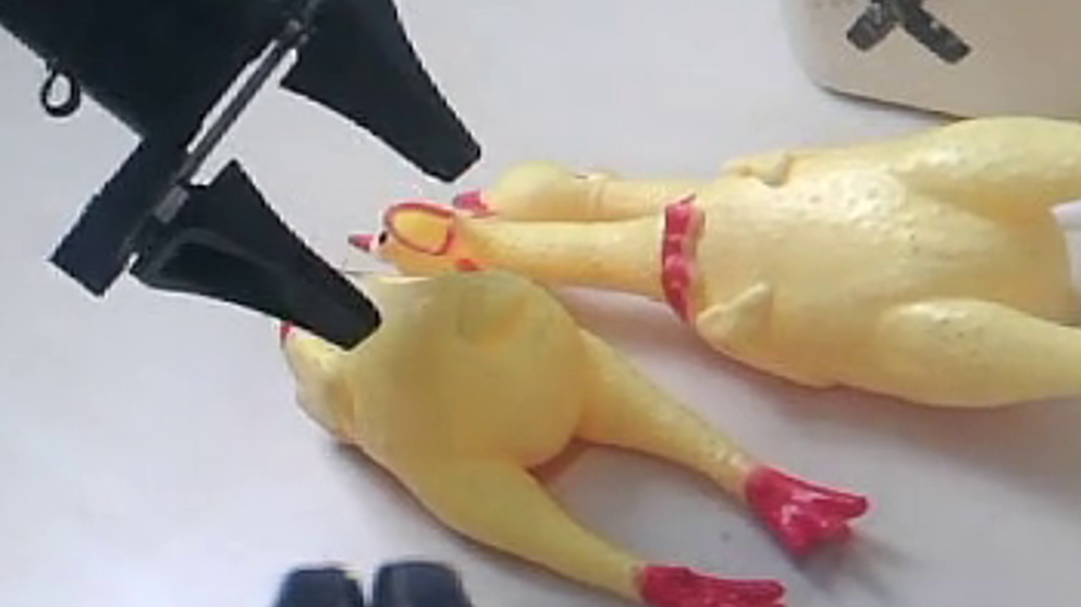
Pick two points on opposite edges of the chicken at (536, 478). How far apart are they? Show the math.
Actual span: about 8.3 cm
Edges: (491, 547), (618, 354)
Span in pixels = sqrt((618 - 491)^2 + (547 - 354)^2) = 231 px
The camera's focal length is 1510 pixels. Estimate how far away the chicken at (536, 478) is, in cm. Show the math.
Distance from the camera = focal length * actual span / span in pixels = 1510 * 8.3 / 231 = 54.3 cm
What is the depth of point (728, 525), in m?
0.497
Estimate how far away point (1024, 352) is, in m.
0.447
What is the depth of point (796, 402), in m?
0.532
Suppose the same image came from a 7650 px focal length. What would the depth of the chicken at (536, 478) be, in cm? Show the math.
Distance from the camera = focal length * actual span / span in pixels = 7650 * 8.3 / 231 = 274.9 cm
